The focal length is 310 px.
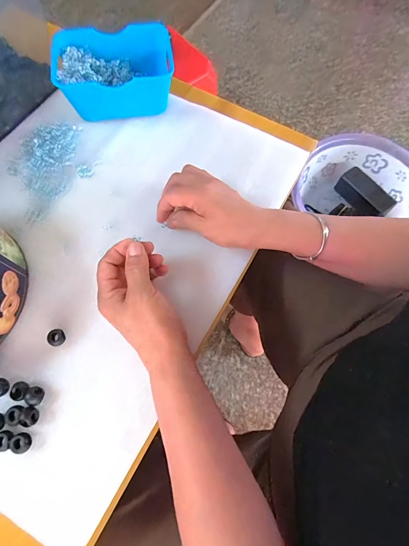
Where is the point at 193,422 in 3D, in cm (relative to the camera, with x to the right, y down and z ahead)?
(-1.0, 12.7, 26.6)

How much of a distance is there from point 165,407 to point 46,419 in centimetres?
12.9

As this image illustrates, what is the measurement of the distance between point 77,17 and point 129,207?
1936 millimetres

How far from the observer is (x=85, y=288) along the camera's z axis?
13.94 inches

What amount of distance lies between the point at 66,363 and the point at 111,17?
6.945 feet

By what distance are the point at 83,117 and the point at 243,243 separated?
0.962 feet

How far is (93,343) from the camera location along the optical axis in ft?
1.105

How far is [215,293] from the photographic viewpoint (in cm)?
37.4

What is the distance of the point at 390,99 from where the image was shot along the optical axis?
1176 millimetres

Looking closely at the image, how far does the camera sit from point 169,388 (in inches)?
10.77

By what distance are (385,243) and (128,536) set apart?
41.1cm

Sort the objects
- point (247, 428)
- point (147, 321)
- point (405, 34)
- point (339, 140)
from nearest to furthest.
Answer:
point (147, 321), point (339, 140), point (247, 428), point (405, 34)

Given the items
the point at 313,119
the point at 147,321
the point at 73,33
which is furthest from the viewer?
the point at 313,119

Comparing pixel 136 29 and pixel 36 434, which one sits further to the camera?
pixel 136 29

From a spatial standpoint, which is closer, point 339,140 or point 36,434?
point 36,434

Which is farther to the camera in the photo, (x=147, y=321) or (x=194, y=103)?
(x=194, y=103)

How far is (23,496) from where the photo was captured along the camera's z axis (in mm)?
280

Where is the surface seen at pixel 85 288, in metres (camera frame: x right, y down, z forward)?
(-0.136, 0.017, 0.354)

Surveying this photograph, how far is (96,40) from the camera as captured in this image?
0.420 m

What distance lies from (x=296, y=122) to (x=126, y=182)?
966 millimetres

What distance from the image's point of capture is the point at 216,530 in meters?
0.243

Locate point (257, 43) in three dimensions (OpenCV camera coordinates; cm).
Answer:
(21.6, -92.3, 125.6)

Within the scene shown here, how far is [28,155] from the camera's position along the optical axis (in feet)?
1.341
